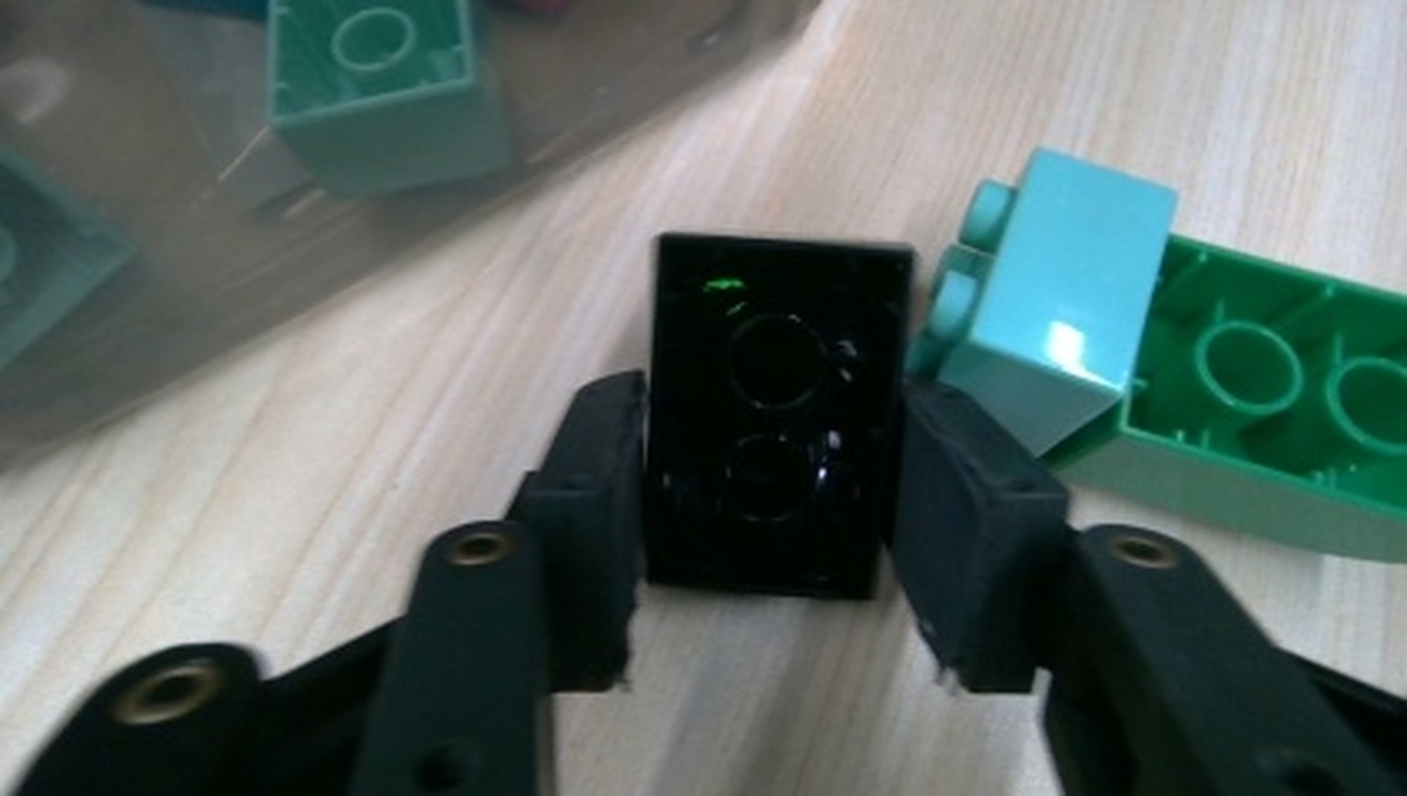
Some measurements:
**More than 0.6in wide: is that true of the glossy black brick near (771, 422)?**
yep

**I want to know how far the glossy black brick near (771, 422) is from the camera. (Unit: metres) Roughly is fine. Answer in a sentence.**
Looking through the camera, the glossy black brick near (771, 422) is about 0.09m away.

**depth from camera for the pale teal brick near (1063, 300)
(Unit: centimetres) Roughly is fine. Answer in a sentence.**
The distance from the camera to the pale teal brick near (1063, 300) is 9cm.

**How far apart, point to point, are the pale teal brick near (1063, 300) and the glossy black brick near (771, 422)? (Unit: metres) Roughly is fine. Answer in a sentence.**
The distance of the pale teal brick near (1063, 300) from the glossy black brick near (771, 422) is about 0.04m.

